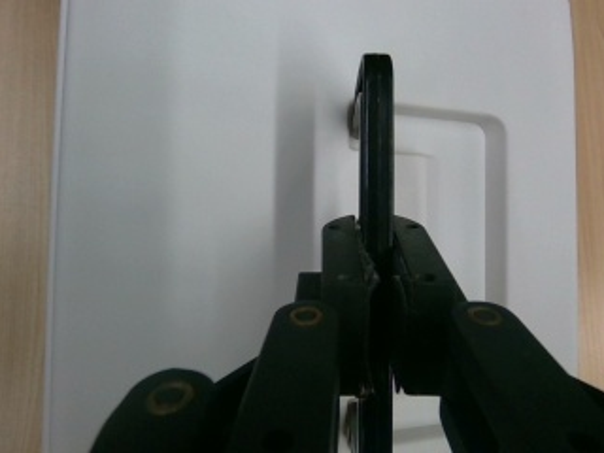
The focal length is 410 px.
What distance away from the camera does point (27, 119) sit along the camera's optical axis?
0.909 feet

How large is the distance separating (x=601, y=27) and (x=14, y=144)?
514 millimetres

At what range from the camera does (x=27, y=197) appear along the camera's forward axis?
0.892 feet

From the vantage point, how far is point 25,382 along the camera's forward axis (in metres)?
0.261

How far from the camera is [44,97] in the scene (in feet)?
0.920

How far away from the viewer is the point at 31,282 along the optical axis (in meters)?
0.267

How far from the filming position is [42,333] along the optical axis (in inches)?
10.44

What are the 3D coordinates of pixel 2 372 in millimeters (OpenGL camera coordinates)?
(-178, -88, -259)

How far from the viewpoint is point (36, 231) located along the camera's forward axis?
271 mm

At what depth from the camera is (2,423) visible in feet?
0.842

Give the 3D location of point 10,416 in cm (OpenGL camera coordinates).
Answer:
(-17.3, -11.3, -25.8)

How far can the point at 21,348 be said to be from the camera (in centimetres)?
26.2

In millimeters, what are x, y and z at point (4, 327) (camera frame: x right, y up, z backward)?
(-179, -61, -262)
